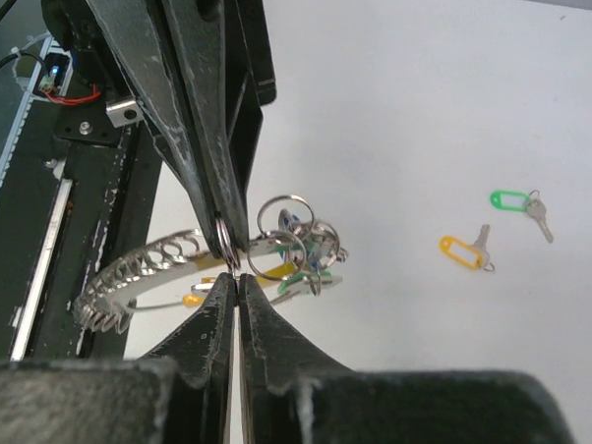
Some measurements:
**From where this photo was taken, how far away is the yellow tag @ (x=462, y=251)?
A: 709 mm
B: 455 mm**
B

